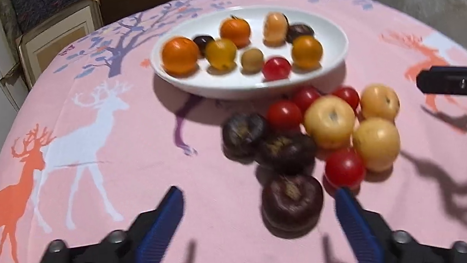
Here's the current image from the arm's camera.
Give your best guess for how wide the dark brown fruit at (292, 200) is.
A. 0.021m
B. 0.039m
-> B
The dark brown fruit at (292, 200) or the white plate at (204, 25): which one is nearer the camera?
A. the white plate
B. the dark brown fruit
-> B
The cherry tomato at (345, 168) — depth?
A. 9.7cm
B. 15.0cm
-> B
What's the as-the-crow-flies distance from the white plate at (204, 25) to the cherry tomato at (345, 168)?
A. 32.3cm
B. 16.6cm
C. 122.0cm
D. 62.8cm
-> A
